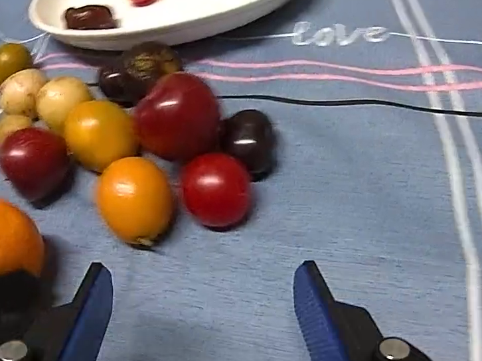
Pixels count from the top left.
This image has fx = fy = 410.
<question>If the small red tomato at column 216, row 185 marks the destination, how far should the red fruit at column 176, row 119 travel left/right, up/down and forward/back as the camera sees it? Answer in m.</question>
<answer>0.017 metres to the right, 0.028 metres down, 0.002 metres back</answer>
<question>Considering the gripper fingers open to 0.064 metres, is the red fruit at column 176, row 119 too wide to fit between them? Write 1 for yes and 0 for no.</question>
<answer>0</answer>
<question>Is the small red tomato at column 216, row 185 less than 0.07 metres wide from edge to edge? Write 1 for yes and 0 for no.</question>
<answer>1</answer>
